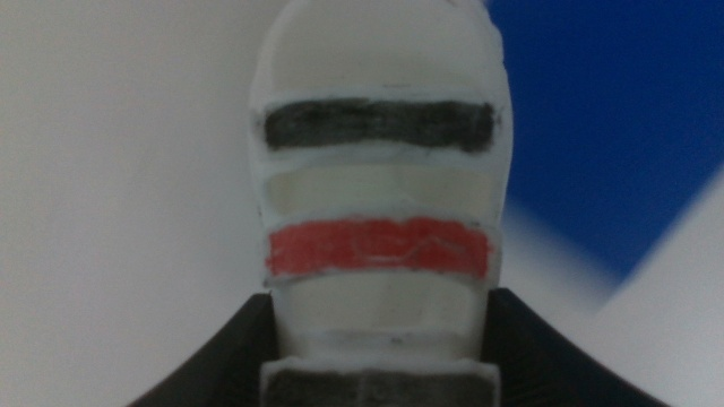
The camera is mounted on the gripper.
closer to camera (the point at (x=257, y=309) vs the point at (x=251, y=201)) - The point at (x=257, y=309).
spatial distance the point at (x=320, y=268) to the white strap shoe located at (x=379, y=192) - 1.7 centimeters.
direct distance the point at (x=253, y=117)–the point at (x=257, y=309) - 4.0 centimeters.
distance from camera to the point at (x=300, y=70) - 9.0 centimeters.
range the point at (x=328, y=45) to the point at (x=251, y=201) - 10.3 centimeters.
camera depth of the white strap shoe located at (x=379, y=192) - 9.0 centimeters.
